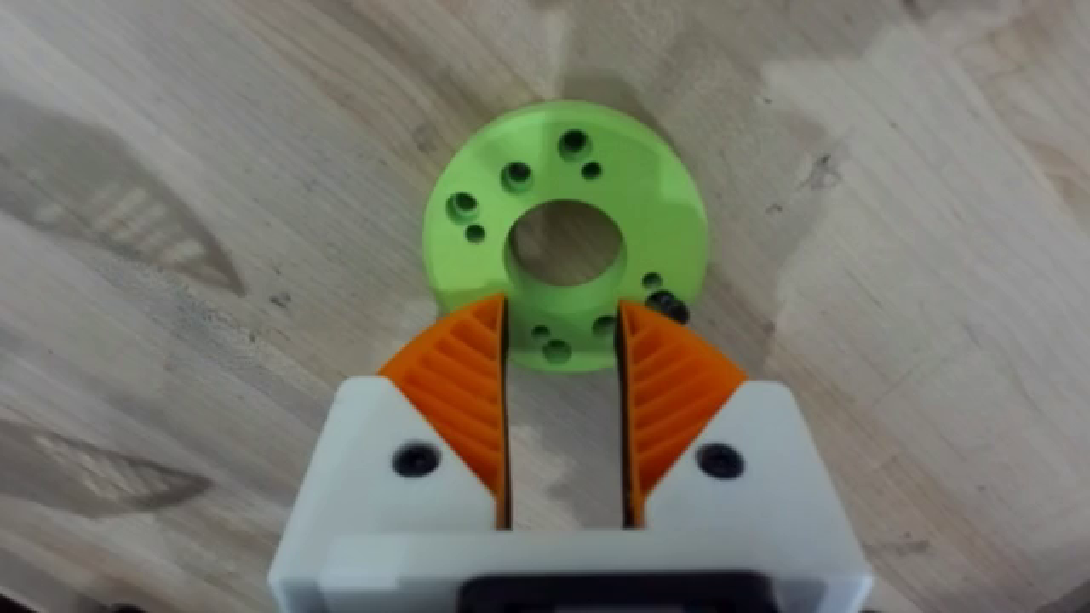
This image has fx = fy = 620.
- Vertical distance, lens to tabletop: 20 centimetres
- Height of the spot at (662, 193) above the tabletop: 3 centimetres
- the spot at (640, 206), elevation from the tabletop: 3 centimetres
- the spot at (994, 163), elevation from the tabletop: 0 centimetres
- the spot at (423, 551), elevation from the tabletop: 13 centimetres
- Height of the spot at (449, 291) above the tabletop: 4 centimetres
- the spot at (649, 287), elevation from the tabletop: 4 centimetres
